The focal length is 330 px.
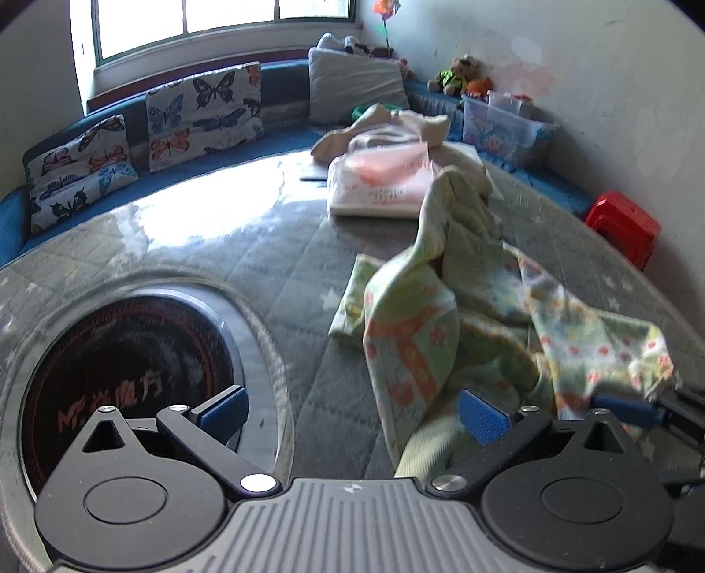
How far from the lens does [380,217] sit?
35.4 centimetres

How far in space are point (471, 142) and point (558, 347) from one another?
1514 millimetres

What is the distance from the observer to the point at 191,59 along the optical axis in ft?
4.969

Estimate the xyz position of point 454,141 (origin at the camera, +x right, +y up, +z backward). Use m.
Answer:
(0.491, 0.830, -1.401)

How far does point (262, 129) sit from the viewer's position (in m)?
1.445

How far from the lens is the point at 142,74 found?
4.537 ft

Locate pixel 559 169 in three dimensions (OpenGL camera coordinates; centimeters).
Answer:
(100.6, 69.0, -126.8)

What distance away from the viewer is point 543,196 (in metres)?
0.433

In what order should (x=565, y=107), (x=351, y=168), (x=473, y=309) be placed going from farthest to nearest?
(x=565, y=107) > (x=351, y=168) > (x=473, y=309)

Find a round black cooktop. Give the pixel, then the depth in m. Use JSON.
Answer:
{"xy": [124, 379], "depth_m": 0.207}

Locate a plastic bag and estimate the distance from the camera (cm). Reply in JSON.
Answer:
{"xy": [379, 181], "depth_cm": 32.6}

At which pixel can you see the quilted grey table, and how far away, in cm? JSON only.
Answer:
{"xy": [265, 265], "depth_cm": 29.5}

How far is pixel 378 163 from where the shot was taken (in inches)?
12.70

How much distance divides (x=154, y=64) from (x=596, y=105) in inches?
100.45

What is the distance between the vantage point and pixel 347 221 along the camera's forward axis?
347 millimetres

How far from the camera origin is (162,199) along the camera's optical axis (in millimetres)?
391

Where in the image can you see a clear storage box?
(502, 128)

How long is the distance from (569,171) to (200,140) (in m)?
1.783

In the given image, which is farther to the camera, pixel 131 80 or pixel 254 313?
pixel 131 80

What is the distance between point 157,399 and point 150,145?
1.583 metres

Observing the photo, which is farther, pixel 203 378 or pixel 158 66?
pixel 158 66

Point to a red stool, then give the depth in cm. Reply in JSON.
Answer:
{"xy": [626, 225], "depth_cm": 85.2}
